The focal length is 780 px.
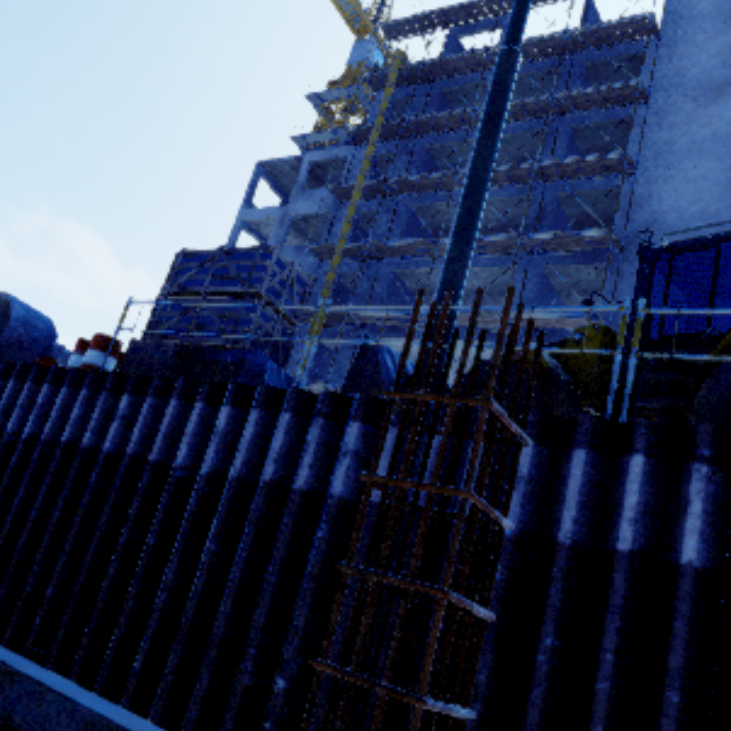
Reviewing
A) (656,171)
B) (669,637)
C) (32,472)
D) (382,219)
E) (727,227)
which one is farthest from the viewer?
(382,219)

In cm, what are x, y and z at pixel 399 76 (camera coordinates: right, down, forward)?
(175, -1724, 4609)

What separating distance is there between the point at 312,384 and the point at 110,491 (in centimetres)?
2816

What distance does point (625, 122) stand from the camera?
39696 millimetres

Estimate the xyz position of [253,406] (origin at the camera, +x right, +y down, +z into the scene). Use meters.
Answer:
(-1.48, 0.51, 9.89)

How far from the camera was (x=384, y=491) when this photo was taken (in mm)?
3620

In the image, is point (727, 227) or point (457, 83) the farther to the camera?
point (457, 83)

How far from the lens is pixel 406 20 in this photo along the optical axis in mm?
47185

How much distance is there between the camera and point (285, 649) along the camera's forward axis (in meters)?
8.34

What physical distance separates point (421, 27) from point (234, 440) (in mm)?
43594

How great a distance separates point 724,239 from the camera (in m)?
11.8

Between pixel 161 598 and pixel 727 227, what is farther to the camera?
pixel 727 227

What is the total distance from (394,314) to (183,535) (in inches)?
1139

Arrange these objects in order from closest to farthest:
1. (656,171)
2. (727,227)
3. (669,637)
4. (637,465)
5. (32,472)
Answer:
(669,637)
(637,465)
(32,472)
(727,227)
(656,171)

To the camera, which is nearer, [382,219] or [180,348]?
[180,348]

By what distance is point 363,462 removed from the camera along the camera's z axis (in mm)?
8926

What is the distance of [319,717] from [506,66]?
29.0ft

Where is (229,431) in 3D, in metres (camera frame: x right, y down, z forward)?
(-1.82, 0.83, 10.00)

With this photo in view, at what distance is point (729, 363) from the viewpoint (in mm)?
9895

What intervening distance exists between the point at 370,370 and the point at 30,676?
10.7 metres

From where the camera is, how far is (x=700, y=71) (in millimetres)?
37775

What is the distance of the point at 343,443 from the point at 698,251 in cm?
636

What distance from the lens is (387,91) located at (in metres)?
43.8
